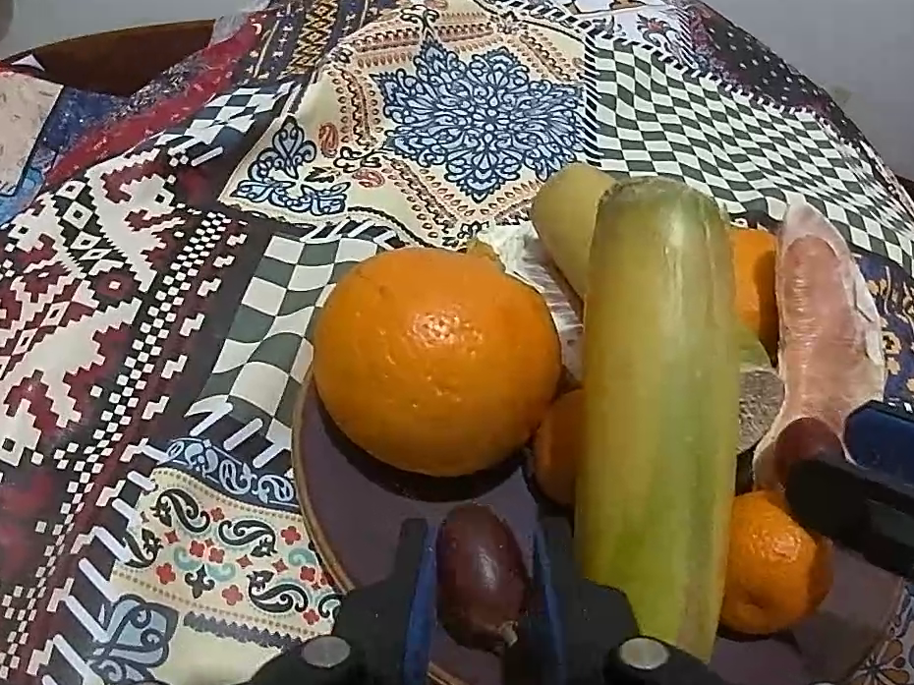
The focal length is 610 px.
After a left-right mirror of this image, would the part of the patchwork cloth located at x=31, y=489 sit in the right or left half? right
Sorting the image centre and the patchwork cloth located at x=31, y=489 by x descending, which comes first, the centre or the object? the centre
